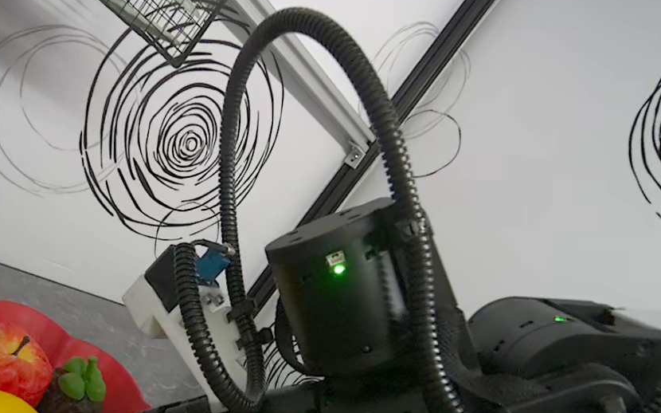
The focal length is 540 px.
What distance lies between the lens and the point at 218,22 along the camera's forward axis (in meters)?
0.705

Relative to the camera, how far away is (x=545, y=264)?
0.827 metres

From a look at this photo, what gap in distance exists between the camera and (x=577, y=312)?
0.265m

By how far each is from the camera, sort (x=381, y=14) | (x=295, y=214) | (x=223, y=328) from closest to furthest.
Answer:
1. (x=223, y=328)
2. (x=381, y=14)
3. (x=295, y=214)

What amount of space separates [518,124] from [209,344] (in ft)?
2.558

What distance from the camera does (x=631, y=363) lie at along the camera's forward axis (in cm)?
24.0

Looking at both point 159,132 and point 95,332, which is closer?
point 95,332

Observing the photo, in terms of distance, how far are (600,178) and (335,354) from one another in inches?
27.89

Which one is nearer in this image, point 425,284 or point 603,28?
point 425,284

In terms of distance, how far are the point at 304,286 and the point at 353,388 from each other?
0.054 meters

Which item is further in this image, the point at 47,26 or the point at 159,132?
the point at 159,132

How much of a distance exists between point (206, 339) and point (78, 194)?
515 millimetres

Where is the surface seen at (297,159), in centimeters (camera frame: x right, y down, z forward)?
(-6.4, -6.8, 92.2)

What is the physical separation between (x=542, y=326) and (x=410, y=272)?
0.218 feet

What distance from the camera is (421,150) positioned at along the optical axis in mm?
976

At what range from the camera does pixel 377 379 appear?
0.245m

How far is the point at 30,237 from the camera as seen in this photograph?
63.2 centimetres

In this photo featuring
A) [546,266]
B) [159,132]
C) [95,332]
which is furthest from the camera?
[546,266]

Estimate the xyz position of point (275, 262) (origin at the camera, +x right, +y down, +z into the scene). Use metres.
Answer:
(-0.026, 0.024, 0.237)

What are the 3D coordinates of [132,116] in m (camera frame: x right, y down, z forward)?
(-0.260, -0.108, 0.676)

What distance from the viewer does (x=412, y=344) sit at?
0.230 metres

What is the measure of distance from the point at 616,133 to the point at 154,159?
63.7 cm

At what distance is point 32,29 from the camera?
1.796 ft
